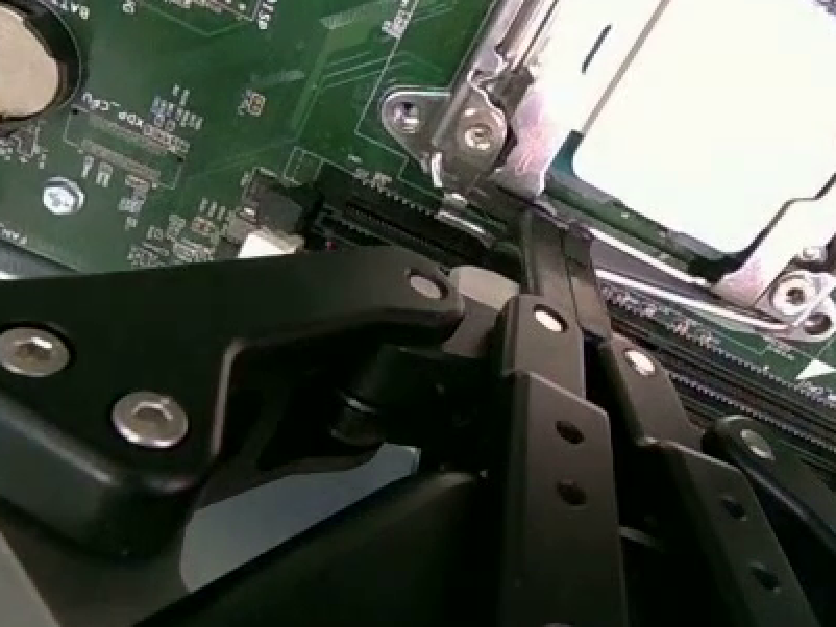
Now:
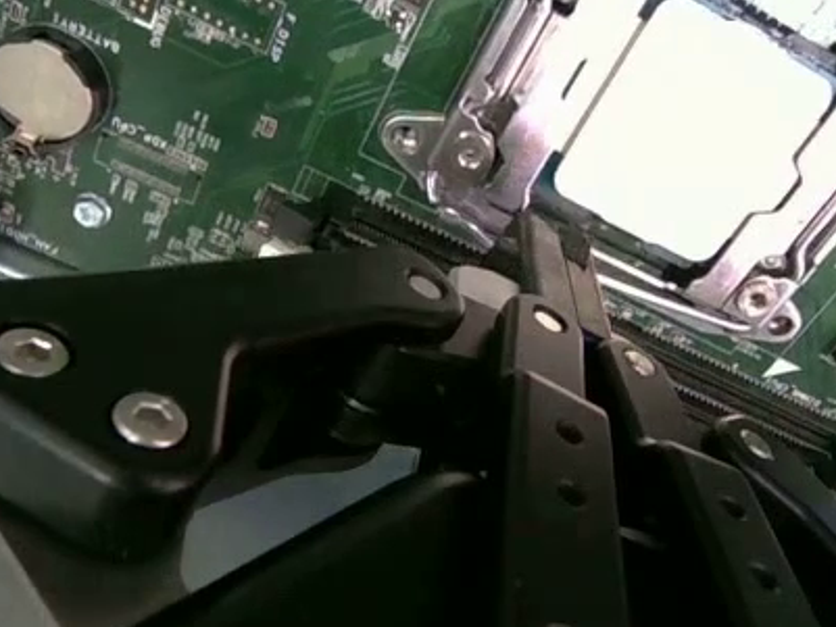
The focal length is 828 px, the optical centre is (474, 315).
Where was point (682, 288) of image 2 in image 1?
[712, 283]
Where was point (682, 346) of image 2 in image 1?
[709, 346]
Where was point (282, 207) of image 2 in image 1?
[271, 192]
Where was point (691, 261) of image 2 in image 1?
[721, 253]
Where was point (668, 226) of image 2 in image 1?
[698, 213]
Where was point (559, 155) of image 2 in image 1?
[578, 135]
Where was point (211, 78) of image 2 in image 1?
[191, 47]
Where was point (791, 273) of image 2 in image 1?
[831, 267]
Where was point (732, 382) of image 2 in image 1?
[763, 385]
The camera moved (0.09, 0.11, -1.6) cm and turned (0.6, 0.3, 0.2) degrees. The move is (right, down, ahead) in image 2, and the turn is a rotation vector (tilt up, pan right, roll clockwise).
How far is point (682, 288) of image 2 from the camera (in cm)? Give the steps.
Same point in image 1: (712, 283)
Lens distortion: small
Without the rotation = (712, 283) rotated by (-0.6, -0.3, -0.2) degrees = (707, 291)
Parallax in x = 707 - 682 = 25 px
Pixels from centre = 707 - 474 = 233 px
Depth = (focal length * move right - pixels from centre * move ahead) / parallax = (828 * 0.09 - 233 * (-1.6)) / 25 = (74.52 - (-372.8)) / 25 = 447.32 / 25 = 17.9 cm
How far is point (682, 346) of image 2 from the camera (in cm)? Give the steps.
Same point in image 1: (709, 346)
Lens distortion: small
Without the rotation = (709, 346) rotated by (-0.6, -0.3, -0.2) degrees = (705, 354)
Parallax in x = 705 - 682 = 23 px
Pixels from centre = 705 - 474 = 231 px
Depth = (focal length * move right - pixels from centre * move ahead) / parallax = (828 * 0.09 - 231 * (-1.6)) / 23 = (74.52 - (-369.6)) / 23 = 444.12 / 23 = 19.3 cm
